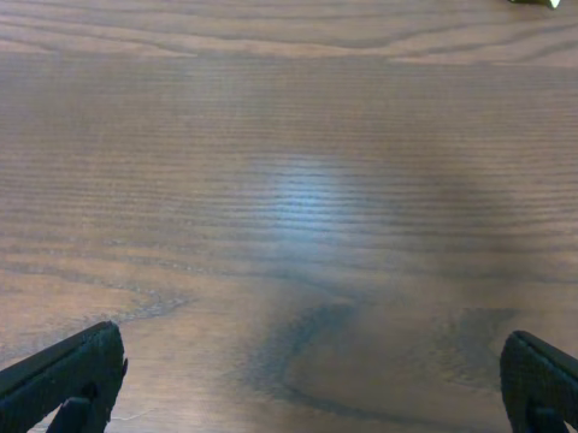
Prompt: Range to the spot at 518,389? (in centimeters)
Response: 8.5 cm.

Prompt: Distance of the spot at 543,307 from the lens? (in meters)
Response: The camera is 0.185 m from the spot at 543,307.

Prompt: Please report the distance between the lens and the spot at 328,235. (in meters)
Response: 0.209 m, roughly.

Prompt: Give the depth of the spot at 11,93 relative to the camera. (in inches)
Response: Maybe 10.7 in.

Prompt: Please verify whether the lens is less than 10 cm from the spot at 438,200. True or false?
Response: False

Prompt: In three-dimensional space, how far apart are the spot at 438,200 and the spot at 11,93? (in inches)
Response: Best guess: 11.3 in.

